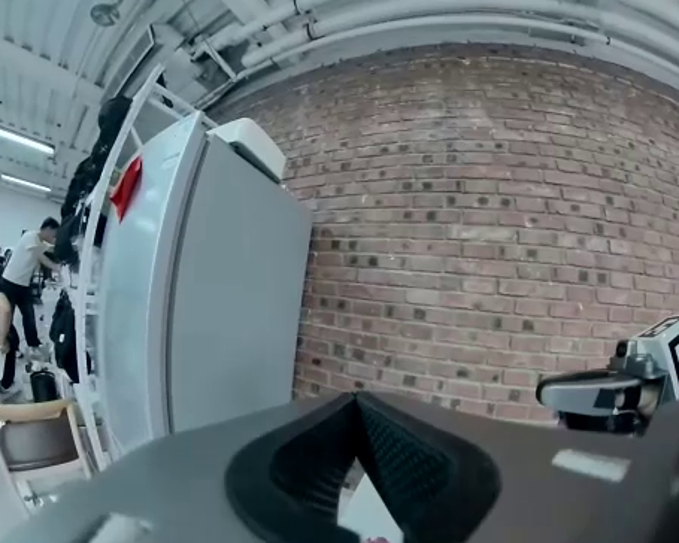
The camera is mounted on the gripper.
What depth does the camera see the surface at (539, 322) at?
22.2 in.
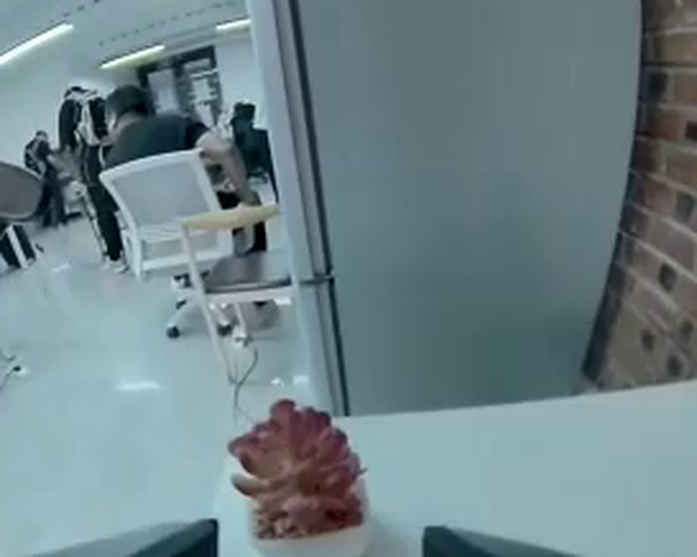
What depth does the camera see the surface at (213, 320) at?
58.0 in.
